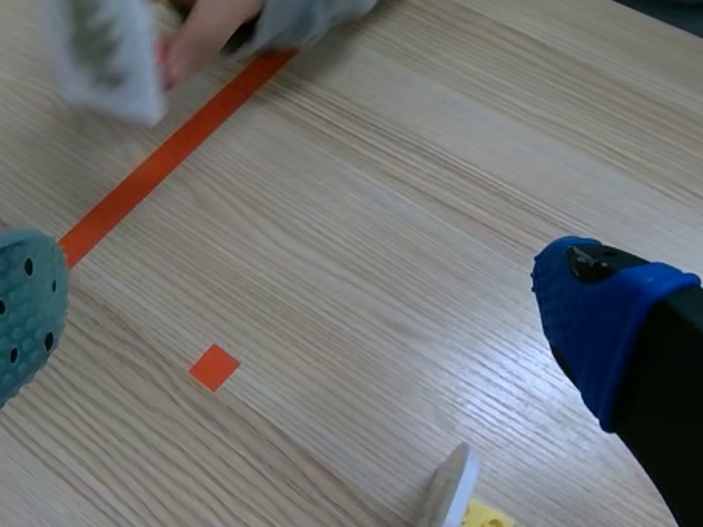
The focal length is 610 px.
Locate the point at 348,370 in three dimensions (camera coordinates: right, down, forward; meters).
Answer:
(-0.002, 0.056, 0.321)

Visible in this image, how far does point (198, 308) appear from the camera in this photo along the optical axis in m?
0.336

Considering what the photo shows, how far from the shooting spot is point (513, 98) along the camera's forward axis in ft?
1.334

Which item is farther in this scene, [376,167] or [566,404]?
[376,167]

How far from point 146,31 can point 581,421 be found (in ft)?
0.917

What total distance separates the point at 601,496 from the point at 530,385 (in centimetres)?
6.1

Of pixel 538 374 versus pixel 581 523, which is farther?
pixel 538 374

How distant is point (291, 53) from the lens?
424mm

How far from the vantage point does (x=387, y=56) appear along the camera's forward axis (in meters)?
0.424

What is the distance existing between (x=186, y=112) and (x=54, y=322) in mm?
310

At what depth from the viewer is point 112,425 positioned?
0.307 metres

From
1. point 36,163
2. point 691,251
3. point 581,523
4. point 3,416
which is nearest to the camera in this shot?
point 581,523

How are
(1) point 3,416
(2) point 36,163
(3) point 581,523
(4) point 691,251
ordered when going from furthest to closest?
(2) point 36,163, (4) point 691,251, (1) point 3,416, (3) point 581,523

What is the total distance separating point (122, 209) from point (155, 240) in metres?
0.031

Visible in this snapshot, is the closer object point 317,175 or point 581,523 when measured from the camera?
point 581,523

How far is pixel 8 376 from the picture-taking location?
0.103 m

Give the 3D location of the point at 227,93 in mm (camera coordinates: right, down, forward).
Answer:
(-84, -115, 407)

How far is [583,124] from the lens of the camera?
1.301ft

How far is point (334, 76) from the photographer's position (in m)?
0.415

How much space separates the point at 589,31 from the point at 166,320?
14.11 inches

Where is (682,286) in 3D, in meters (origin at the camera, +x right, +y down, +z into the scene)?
(0.047, 0.003, 0.086)

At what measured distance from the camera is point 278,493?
0.962ft

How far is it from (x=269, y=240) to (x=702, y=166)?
279mm
